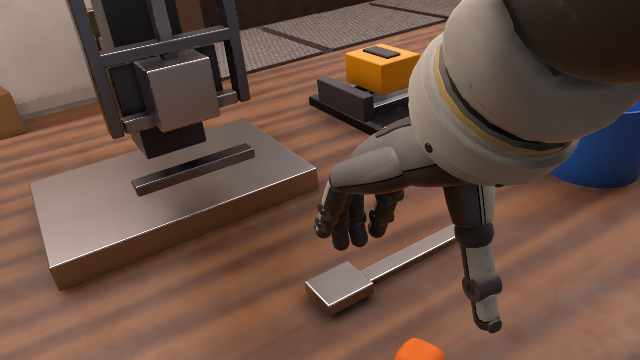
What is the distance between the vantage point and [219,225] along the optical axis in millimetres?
523

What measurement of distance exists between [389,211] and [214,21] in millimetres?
2665

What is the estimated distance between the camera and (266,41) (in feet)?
8.308

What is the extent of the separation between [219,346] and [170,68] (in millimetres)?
214

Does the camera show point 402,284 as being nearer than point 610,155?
Yes

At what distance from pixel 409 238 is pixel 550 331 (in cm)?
15.0

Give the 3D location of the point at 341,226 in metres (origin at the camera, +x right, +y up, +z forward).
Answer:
(0.013, -0.029, 0.315)

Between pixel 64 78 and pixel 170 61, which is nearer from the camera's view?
pixel 170 61

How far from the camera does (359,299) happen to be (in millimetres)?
407

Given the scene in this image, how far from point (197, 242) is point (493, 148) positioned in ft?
1.280

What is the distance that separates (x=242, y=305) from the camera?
1.383 ft

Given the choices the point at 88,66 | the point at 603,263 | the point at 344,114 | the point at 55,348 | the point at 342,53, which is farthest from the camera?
the point at 342,53

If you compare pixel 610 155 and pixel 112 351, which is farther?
pixel 610 155

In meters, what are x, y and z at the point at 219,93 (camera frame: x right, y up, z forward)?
(-0.087, 0.075, 0.435)

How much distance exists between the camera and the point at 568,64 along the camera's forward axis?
0.438ft

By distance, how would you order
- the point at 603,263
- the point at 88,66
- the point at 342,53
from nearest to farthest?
the point at 88,66 < the point at 603,263 < the point at 342,53

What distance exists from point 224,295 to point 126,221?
0.463ft

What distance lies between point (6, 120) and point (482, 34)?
3549mm

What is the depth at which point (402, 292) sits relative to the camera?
1.370 ft

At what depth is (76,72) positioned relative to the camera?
342.4 centimetres

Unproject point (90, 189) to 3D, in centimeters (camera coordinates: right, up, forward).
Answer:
(-25.8, -1.1, 56.7)

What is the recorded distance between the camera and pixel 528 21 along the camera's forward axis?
13.1cm

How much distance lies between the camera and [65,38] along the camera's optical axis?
10.870 ft
